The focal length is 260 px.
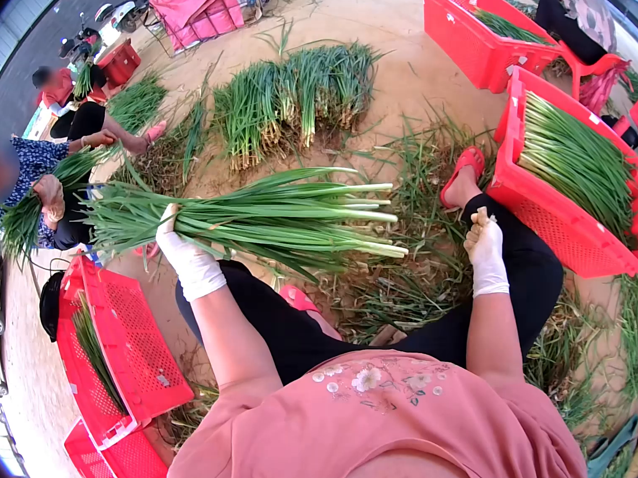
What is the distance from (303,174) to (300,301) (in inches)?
15.42

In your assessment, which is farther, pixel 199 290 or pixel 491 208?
pixel 491 208

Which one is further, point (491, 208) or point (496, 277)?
point (491, 208)

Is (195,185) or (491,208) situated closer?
(491,208)

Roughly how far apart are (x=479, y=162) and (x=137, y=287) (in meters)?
1.30

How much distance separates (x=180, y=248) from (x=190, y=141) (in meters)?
0.84

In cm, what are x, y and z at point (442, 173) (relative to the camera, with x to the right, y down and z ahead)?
(38.6, -20.4, 72.3)

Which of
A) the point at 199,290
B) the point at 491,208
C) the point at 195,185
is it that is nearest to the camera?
the point at 199,290

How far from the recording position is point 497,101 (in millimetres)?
791

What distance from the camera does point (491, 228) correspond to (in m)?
0.38

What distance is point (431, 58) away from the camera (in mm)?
878

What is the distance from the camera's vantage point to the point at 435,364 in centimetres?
26.1

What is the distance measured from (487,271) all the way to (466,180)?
372 mm

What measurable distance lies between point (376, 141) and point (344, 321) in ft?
1.92

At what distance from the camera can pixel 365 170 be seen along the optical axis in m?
0.79

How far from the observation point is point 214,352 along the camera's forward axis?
1.047 ft

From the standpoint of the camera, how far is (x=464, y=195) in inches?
23.86

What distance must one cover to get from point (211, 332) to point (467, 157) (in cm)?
78.7

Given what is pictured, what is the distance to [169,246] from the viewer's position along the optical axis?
0.31 metres

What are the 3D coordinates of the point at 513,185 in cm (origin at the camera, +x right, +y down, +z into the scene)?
(42.7, -11.8, 44.2)

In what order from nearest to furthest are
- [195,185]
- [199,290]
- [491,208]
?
1. [199,290]
2. [491,208]
3. [195,185]

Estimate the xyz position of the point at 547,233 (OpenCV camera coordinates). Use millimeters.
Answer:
(631, -13, 506)

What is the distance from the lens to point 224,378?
31.8 centimetres
